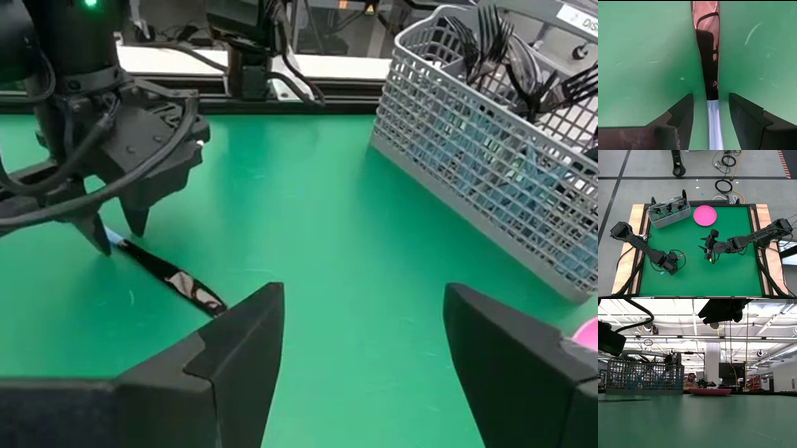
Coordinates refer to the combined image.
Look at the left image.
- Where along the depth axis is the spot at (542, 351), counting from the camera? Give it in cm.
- That's 6.4 cm.
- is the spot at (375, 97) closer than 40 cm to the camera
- no
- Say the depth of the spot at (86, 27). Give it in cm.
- The camera is 23.7 cm from the spot at (86, 27).
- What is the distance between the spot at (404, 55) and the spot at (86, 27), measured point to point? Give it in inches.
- 12.3 in
